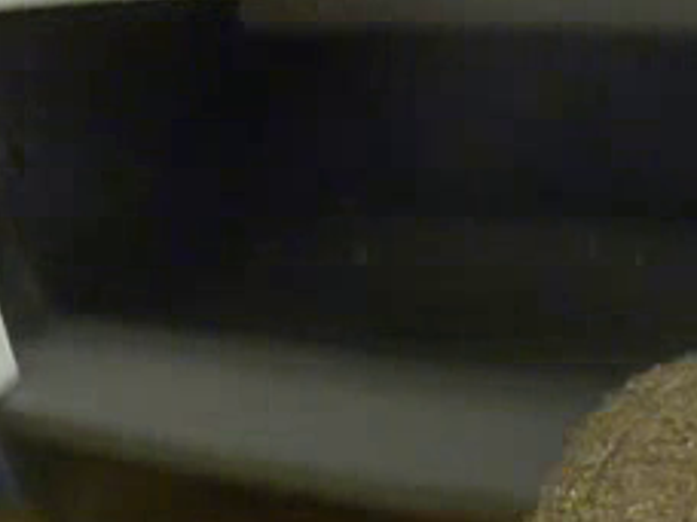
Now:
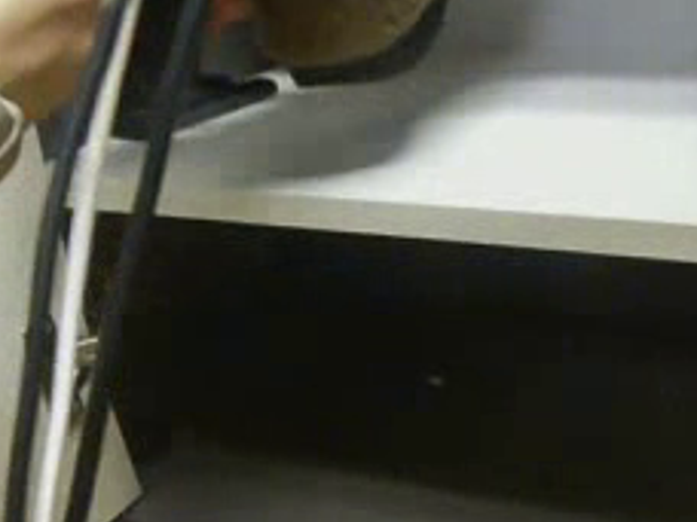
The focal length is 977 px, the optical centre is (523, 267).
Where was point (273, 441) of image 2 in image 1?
[181, 317]
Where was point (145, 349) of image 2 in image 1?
[35, 204]
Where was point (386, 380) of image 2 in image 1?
[310, 256]
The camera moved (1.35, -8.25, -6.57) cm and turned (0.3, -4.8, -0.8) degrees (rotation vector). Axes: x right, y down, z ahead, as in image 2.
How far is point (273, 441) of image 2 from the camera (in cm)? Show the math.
Match in image 1: (181, 317)
Lens distortion: too large to triangulate
Estimated depth ≈ 52.2 cm
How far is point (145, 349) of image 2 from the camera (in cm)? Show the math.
Match in image 1: (35, 204)
Lens distortion: too large to triangulate
Estimated depth ≈ 49.0 cm
